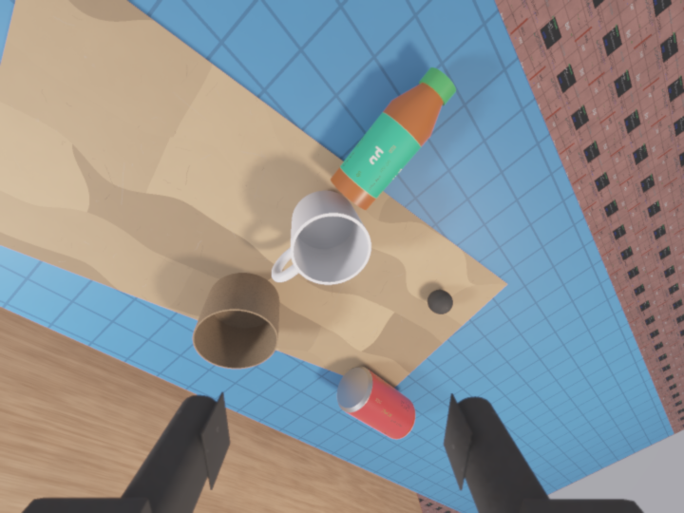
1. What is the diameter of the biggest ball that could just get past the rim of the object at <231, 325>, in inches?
3.2
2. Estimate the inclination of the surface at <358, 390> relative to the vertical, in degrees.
0
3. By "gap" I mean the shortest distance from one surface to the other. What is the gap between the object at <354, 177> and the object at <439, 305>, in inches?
6.3
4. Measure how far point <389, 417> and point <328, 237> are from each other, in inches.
11.1
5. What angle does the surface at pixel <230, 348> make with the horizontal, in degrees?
90
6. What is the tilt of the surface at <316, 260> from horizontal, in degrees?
89
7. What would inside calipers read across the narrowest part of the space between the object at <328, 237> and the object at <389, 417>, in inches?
7.7
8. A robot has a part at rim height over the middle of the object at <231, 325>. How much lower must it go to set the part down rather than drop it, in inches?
2.5
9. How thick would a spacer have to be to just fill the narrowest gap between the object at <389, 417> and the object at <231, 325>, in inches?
6.1
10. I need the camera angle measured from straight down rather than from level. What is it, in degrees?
31
